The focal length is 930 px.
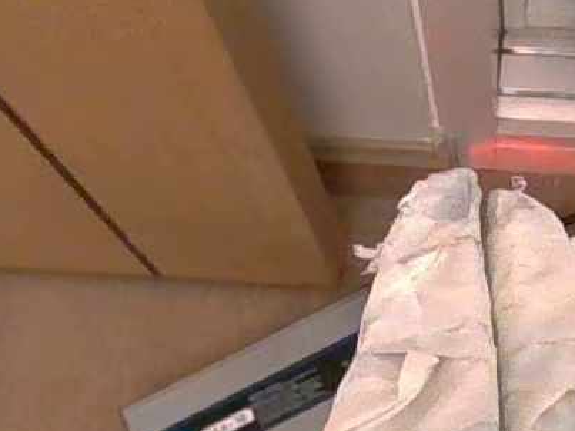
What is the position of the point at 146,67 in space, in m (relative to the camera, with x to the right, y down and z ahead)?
(-0.077, -0.082, 0.531)

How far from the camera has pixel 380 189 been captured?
84.8 centimetres

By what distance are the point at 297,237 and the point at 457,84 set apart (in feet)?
0.57

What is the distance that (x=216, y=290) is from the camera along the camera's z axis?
33.49 inches

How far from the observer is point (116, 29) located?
50.3cm

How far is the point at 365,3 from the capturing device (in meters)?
0.65

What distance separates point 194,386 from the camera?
754 mm

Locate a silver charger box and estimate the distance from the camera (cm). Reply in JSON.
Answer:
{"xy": [238, 420], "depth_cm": 73.5}

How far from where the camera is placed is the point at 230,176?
2.099 feet

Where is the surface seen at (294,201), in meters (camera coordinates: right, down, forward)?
(0.006, -0.010, 0.664)

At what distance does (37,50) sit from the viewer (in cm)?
53.3

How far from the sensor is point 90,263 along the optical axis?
32.61 inches
